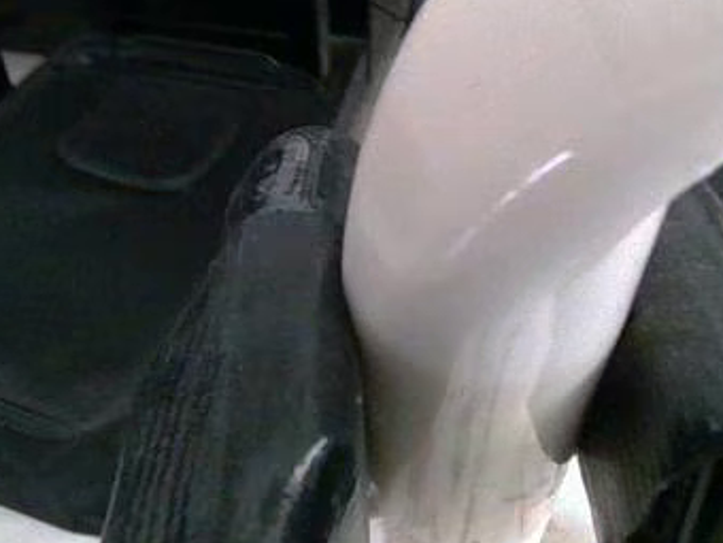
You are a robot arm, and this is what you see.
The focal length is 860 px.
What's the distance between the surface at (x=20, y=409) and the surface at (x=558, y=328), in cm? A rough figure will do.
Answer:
71 centimetres.
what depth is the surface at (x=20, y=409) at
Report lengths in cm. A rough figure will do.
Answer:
70 centimetres.
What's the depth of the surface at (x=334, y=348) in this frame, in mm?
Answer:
63 millimetres.
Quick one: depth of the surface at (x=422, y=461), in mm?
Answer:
76 millimetres.
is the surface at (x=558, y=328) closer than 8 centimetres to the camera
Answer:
Yes.
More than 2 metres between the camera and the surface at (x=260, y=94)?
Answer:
No.
